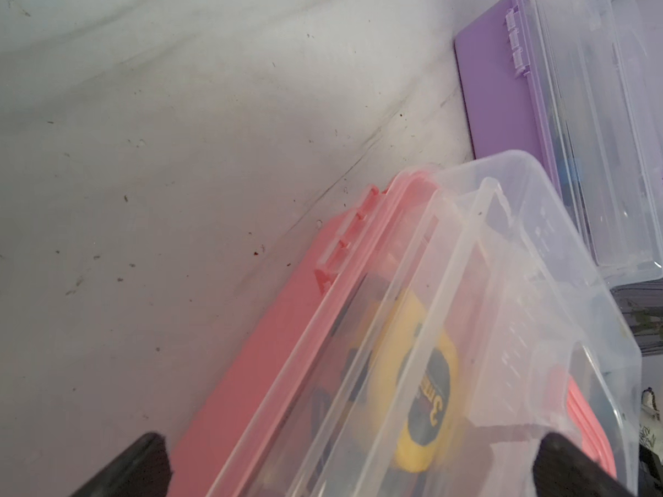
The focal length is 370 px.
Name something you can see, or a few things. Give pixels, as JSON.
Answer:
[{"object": "yellow tape measure", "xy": [425, 393]}]

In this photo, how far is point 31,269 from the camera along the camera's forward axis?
149 millimetres

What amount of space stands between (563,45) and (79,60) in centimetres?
35.6

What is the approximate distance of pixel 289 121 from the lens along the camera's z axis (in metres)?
0.231

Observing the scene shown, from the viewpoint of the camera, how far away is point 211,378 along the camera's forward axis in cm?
18.1

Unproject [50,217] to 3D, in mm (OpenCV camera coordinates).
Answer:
(-110, -12, 155)

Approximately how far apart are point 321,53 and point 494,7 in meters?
0.195

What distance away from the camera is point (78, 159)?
163mm

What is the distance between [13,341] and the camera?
14.3 cm

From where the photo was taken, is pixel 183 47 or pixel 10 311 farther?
pixel 183 47

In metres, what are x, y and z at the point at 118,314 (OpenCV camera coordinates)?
(-0.089, 0.026, 0.163)

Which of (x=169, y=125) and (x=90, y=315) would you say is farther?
(x=169, y=125)

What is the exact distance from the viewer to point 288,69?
23.6 centimetres

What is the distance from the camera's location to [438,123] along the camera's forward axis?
328mm

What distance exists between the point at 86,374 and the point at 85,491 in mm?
89

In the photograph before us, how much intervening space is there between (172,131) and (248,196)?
0.153 feet

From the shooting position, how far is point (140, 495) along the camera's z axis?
87mm

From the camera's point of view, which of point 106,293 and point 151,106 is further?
point 151,106
